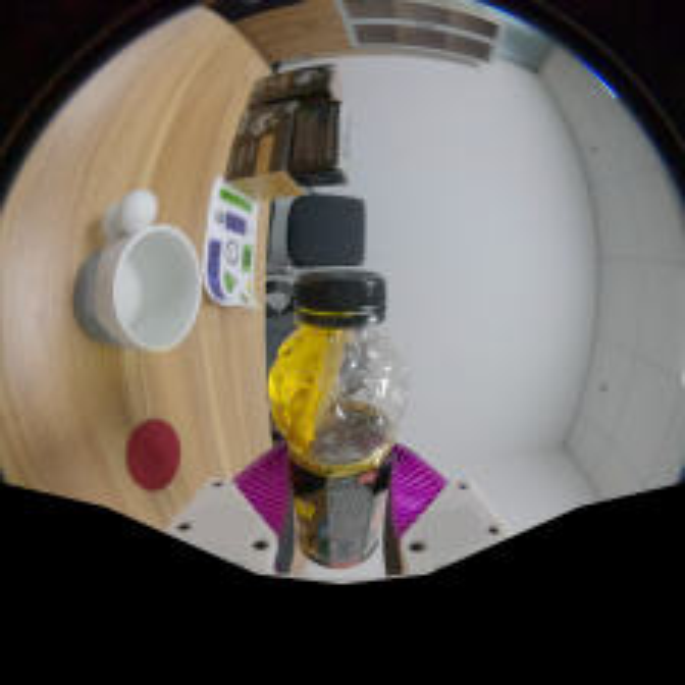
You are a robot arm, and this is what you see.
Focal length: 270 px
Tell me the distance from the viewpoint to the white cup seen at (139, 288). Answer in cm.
18.5 centimetres
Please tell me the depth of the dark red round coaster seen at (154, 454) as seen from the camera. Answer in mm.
222 millimetres
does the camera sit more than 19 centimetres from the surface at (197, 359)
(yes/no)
Yes
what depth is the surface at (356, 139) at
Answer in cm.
135.5 centimetres
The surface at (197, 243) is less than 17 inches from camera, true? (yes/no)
Yes
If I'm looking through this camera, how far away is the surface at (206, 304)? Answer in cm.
32.6 centimetres
